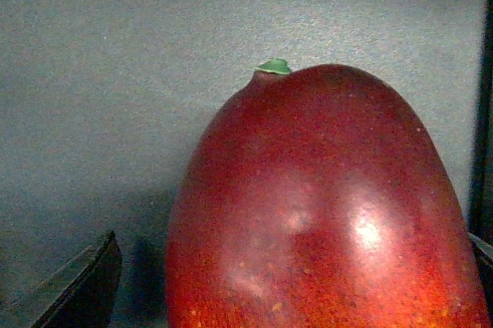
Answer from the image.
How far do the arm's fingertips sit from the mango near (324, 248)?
0.037 meters
